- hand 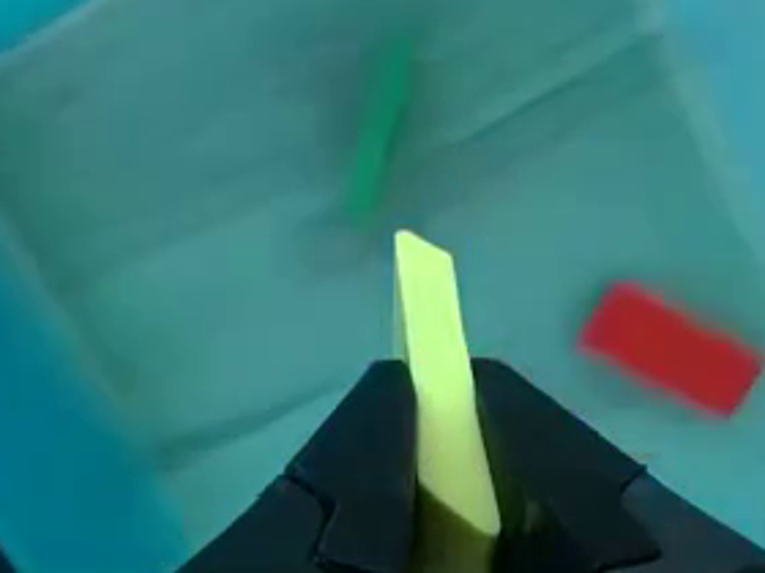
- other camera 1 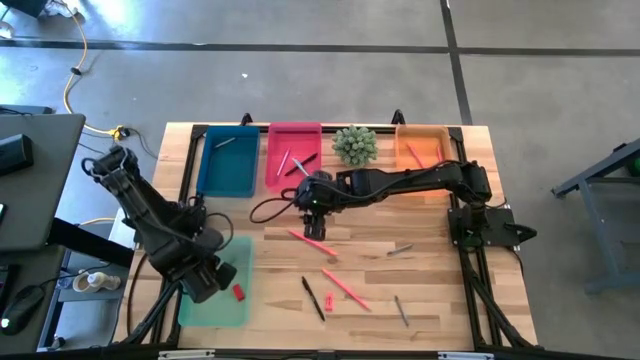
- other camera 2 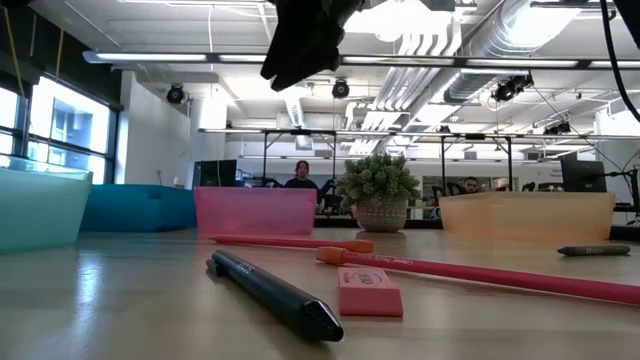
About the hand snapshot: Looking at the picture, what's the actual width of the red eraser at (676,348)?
0.023 meters
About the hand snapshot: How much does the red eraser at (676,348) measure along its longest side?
0.049 meters
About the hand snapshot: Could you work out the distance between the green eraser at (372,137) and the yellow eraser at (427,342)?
0.128 meters
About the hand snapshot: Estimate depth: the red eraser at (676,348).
0.233 meters
